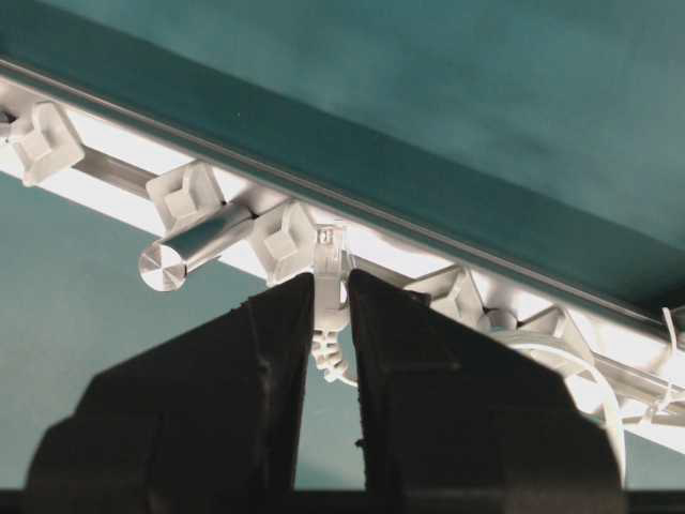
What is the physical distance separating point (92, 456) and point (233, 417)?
0.050 ft

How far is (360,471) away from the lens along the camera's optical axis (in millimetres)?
260

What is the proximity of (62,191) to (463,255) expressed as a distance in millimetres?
128

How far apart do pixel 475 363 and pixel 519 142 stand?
0.459ft

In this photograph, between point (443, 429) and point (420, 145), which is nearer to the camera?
point (443, 429)

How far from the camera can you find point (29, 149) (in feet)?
0.69

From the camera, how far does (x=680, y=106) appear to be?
0.672 feet

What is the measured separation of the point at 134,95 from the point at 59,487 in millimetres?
193

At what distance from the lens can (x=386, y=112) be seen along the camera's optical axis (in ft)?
0.73

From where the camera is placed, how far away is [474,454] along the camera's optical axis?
0.237 ft

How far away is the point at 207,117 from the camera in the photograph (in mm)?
235

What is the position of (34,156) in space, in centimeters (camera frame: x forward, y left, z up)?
(21.2, 9.3, 3.4)

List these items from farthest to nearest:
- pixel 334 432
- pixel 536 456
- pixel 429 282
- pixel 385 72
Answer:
pixel 334 432 → pixel 385 72 → pixel 429 282 → pixel 536 456

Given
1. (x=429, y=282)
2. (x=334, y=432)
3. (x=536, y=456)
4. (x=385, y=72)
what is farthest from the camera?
(x=334, y=432)

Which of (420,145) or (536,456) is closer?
(536,456)

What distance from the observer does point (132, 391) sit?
82mm

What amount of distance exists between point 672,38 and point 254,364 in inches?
6.83

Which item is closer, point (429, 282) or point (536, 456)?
point (536, 456)

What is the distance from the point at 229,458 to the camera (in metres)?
0.07

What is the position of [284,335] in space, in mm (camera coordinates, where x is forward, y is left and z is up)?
(104, 8, -10)

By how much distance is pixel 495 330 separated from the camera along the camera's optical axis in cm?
19.5

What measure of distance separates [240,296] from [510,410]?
0.595ft

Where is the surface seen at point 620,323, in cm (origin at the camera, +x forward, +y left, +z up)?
(19.8, -8.0, -1.6)
